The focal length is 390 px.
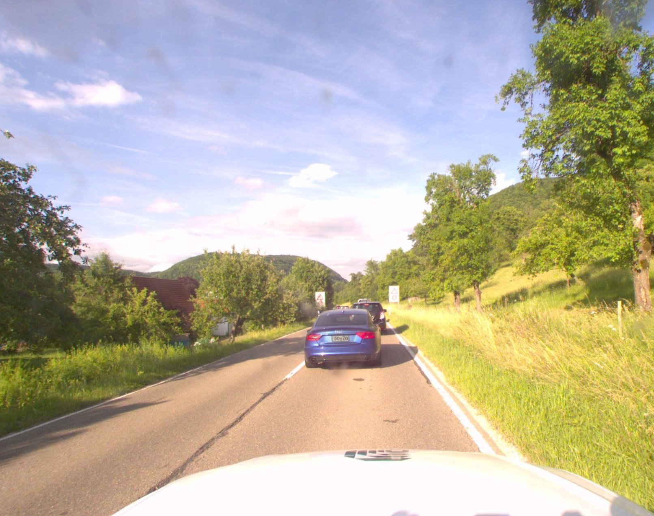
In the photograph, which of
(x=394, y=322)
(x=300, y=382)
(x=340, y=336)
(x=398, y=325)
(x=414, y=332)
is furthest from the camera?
(x=394, y=322)

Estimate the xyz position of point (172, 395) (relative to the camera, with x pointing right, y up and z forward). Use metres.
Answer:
(-2.76, -2.47, 7.27)

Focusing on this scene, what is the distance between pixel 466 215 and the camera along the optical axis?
813 inches

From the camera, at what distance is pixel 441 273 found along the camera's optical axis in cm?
2564

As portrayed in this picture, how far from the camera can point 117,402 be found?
718cm

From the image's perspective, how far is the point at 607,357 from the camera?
5.68 metres

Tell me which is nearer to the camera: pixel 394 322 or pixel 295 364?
pixel 295 364

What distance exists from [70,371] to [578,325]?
15141 millimetres

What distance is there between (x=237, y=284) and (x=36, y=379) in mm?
14064

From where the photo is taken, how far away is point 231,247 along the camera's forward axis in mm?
28283

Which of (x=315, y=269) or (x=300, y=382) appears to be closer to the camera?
(x=300, y=382)

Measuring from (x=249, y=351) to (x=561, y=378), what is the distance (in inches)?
437

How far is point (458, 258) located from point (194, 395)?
16.2 metres

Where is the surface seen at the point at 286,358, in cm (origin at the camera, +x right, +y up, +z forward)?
(-115, -293, 1152)

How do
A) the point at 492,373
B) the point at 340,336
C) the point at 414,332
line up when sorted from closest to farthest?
the point at 492,373 → the point at 340,336 → the point at 414,332

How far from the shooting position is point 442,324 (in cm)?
1573

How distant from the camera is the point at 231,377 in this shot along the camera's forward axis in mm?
8850

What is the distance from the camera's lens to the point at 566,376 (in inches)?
204

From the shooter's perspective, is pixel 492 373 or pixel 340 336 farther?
pixel 340 336

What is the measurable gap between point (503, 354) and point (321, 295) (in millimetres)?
44219

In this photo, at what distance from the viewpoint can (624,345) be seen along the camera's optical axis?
5.30m

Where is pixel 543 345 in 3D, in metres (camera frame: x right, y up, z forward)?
(4.22, -1.66, 7.13)

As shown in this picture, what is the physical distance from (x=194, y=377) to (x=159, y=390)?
136 cm
